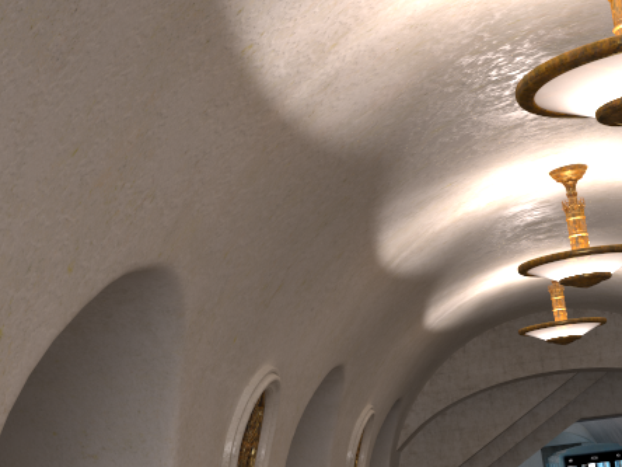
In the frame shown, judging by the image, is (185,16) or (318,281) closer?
(185,16)

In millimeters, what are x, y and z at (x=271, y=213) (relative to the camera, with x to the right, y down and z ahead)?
(-220, -106, 6805)

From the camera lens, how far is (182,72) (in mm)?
4686

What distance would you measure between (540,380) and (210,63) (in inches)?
628

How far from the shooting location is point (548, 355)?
62.8ft

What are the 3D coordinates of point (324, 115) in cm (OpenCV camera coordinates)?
(6, -59, 628)

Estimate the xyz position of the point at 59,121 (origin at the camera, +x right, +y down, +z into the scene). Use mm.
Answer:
(-836, -372, 4110)

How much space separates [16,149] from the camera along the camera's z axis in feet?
13.0

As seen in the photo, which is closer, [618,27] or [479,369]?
[618,27]

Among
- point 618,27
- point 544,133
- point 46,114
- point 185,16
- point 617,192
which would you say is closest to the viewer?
point 46,114

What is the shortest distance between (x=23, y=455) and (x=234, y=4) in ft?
11.5

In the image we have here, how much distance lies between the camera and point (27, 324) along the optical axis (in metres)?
4.57

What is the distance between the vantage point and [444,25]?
6.11m

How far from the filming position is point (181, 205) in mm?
5554

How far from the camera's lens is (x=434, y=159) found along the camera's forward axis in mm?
8336

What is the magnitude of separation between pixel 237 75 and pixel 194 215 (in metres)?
0.91

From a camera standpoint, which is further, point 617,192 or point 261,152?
point 617,192

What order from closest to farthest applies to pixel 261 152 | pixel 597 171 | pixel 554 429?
pixel 261 152 < pixel 597 171 < pixel 554 429

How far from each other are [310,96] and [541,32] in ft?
4.98

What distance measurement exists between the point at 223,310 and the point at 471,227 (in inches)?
179

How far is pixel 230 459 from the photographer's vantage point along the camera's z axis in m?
8.09

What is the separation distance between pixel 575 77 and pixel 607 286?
12.1 metres

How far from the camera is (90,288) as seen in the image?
503 cm
